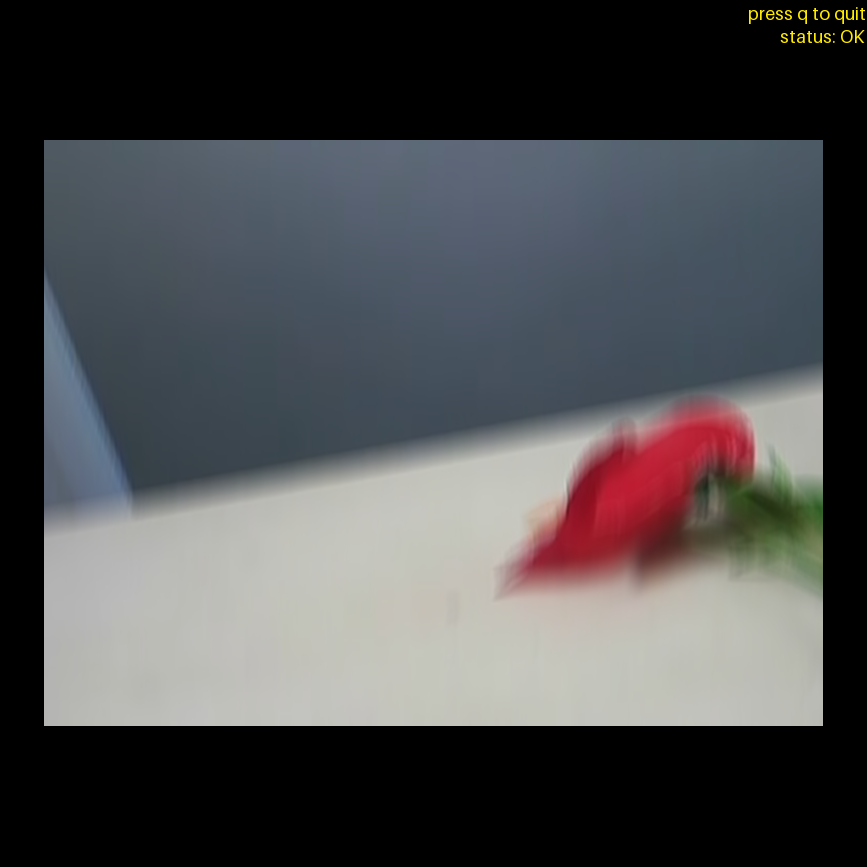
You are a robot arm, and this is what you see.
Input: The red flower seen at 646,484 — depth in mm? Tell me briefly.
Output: The camera is 536 millimeters from the red flower seen at 646,484.
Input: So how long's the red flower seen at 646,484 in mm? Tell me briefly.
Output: around 157 millimeters
